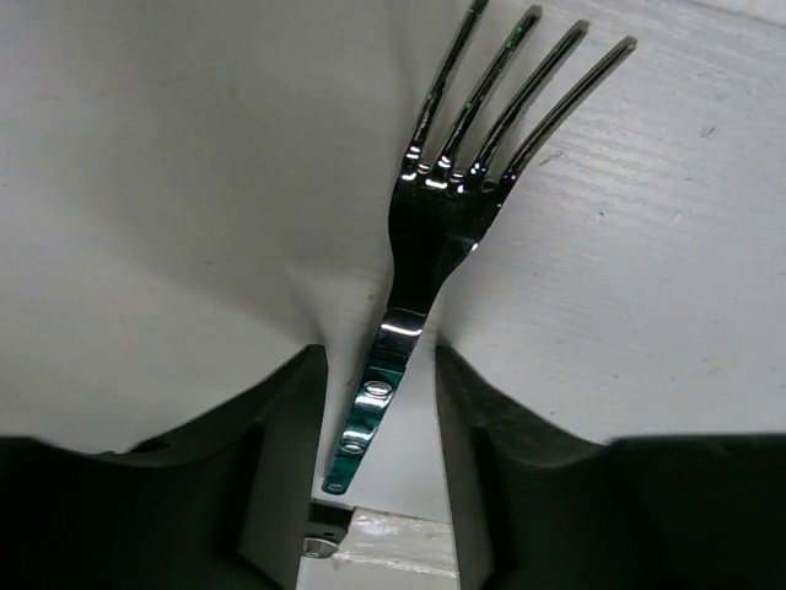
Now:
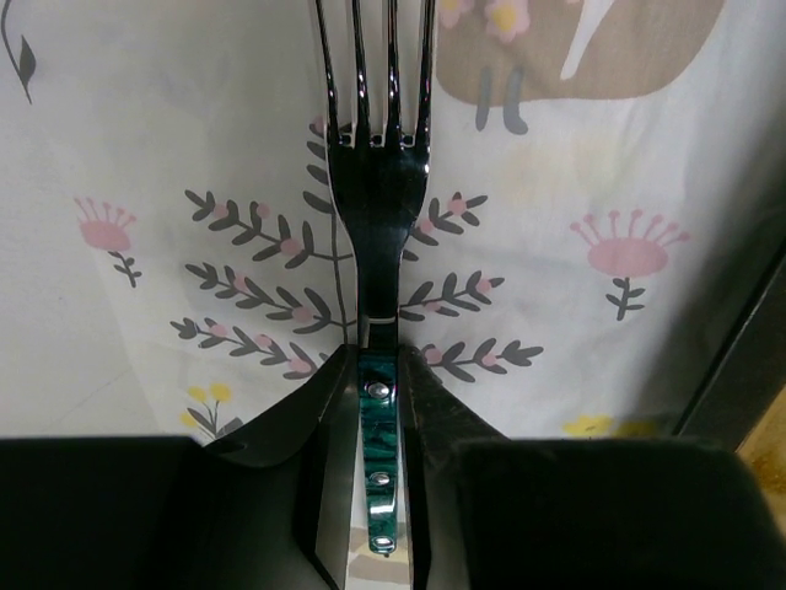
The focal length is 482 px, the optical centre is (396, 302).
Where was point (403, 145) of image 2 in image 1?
moved
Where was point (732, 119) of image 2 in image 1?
out of view
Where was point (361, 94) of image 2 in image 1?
moved
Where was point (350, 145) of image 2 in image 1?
moved
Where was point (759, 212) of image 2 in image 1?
out of view
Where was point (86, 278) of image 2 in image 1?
out of view
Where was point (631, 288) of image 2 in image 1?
out of view
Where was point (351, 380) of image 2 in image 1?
on the gripper
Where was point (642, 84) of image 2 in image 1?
out of view
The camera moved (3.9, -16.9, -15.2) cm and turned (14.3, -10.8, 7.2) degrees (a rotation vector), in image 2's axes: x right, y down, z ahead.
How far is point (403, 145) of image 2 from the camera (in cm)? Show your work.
In image 1: it moved, so can't triangulate
Depth ≈ 10.5 cm
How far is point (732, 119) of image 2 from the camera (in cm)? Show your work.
In image 1: out of view, so can't triangulate
Depth ≈ 9.7 cm
